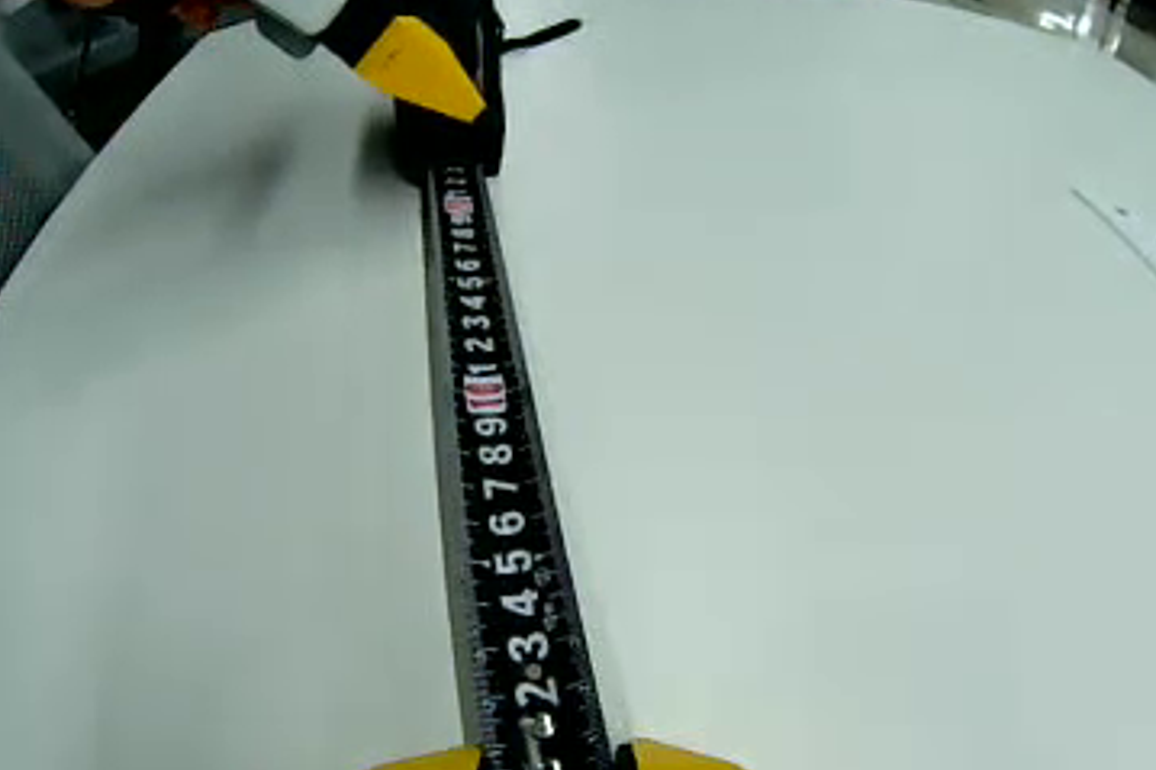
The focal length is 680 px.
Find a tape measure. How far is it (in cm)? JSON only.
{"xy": [526, 678], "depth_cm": 12.1}
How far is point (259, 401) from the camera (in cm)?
19.1
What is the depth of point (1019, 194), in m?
0.289
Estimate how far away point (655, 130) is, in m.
0.307
